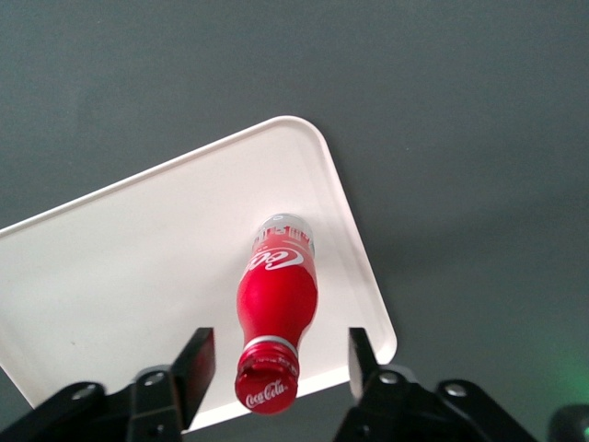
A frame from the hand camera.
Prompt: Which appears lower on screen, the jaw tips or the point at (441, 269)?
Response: the jaw tips

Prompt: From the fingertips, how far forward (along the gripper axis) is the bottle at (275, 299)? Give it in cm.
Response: 2.9 cm

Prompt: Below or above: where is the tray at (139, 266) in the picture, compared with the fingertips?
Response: above

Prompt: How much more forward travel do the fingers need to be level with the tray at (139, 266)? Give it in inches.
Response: 7.0 in

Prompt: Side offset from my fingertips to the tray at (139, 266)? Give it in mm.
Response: 142 mm left

